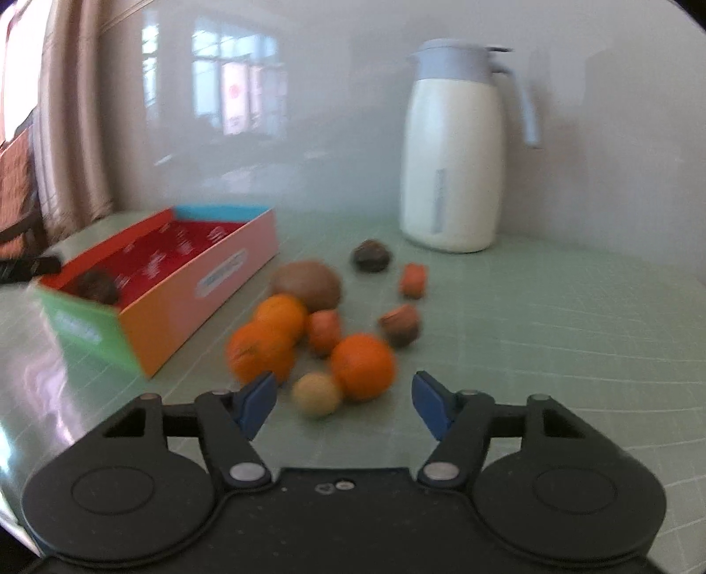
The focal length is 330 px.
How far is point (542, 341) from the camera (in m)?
0.239
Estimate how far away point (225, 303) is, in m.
0.294
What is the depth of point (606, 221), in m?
0.401
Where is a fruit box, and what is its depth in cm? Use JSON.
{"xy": [231, 243], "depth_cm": 29.0}
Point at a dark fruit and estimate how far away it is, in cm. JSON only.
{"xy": [371, 256], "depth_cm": 33.7}
